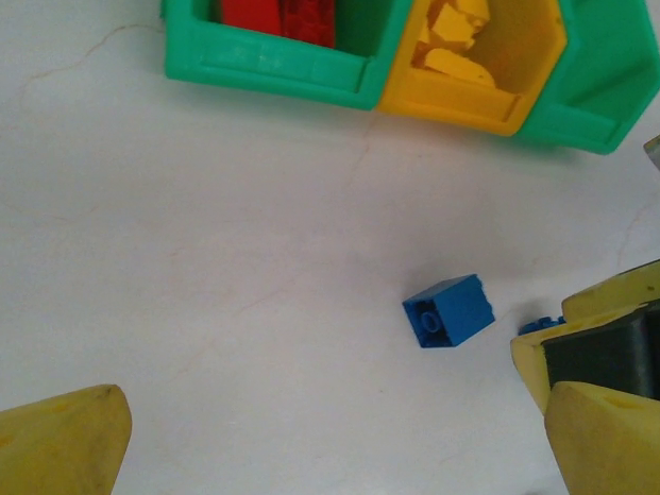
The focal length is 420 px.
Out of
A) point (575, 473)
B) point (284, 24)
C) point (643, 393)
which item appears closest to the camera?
point (575, 473)

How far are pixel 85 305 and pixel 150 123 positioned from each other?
99 mm

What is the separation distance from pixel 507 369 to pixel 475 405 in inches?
1.54

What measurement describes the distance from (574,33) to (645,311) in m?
0.214

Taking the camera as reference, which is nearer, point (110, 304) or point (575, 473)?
point (575, 473)

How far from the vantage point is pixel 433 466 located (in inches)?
9.77

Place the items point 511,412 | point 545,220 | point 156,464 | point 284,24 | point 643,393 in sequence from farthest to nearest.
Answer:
point 545,220 > point 511,412 > point 284,24 > point 156,464 > point 643,393

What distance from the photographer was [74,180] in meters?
0.199

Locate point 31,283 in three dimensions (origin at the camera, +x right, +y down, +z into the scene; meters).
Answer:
(-0.132, 0.016, 0.182)

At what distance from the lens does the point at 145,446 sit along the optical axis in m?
0.187

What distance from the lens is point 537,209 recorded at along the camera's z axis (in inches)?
13.51

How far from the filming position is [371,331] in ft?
0.822

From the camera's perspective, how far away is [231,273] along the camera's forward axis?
0.727 ft

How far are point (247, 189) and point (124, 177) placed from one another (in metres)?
0.063

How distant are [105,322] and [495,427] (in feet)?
0.804

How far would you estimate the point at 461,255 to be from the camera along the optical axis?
0.970 ft

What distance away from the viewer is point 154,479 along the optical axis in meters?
0.185

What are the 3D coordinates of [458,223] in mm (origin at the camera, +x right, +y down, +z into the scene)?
(93, -17, 301)

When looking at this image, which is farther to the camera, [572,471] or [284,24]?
[284,24]

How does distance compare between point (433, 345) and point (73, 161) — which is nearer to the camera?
point (73, 161)

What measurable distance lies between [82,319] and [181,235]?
0.059 metres

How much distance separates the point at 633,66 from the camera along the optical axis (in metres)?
0.337

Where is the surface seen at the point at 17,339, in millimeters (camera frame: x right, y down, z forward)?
(-133, 39, 176)
